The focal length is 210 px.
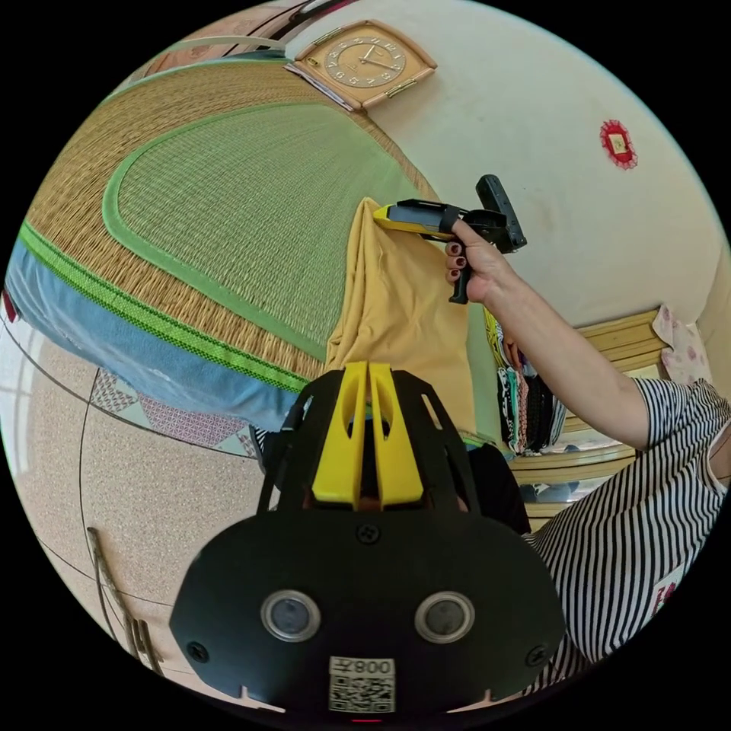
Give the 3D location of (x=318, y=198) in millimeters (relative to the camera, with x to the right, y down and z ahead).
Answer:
(-78, -272, 261)

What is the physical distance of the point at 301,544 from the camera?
4.4cm

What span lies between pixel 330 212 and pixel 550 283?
1.70 meters

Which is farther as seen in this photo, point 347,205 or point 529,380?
point 529,380

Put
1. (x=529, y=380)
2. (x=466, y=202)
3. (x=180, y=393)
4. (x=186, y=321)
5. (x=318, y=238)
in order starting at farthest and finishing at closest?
(x=529, y=380), (x=466, y=202), (x=318, y=238), (x=180, y=393), (x=186, y=321)

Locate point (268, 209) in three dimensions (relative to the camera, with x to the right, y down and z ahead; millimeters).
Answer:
(-119, -194, 192)

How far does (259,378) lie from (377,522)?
156mm

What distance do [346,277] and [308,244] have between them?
0.07 m

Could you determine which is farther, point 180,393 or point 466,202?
point 466,202

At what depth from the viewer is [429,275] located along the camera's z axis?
0.43 metres

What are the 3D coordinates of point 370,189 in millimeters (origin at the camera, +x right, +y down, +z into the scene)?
(3, -421, 384)

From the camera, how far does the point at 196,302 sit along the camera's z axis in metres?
0.14

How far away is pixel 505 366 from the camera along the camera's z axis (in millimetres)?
1104

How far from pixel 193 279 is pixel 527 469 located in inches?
92.69

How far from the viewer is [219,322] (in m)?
0.15

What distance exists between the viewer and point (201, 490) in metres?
0.52

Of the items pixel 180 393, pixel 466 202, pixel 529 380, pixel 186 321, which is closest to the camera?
pixel 186 321

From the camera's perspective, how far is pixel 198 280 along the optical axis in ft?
0.44

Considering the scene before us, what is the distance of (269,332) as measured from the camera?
184mm

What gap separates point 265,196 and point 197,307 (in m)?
0.17

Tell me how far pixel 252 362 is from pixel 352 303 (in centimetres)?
13.9

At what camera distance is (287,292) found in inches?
7.97

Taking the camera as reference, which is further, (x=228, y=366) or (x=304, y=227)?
(x=304, y=227)
